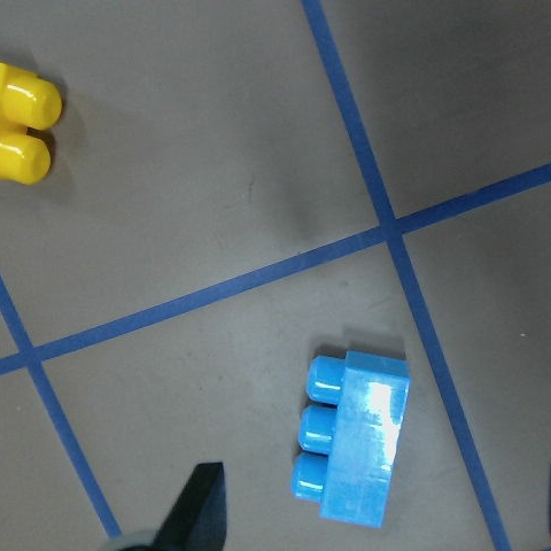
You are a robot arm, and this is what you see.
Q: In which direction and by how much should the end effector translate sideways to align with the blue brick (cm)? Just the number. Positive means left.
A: +1.3
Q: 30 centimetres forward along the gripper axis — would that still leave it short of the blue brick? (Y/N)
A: N.
